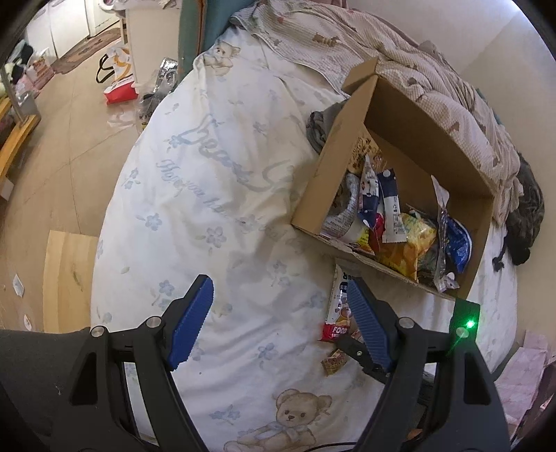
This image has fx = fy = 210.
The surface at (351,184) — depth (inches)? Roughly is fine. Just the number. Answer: 9
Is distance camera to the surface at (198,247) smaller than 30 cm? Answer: Yes.
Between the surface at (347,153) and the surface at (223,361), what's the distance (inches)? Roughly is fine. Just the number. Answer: 9
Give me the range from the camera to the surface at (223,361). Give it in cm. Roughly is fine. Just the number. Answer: 18
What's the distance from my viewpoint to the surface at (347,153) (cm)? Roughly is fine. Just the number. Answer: 17
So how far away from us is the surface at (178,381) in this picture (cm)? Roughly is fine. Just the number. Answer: 16
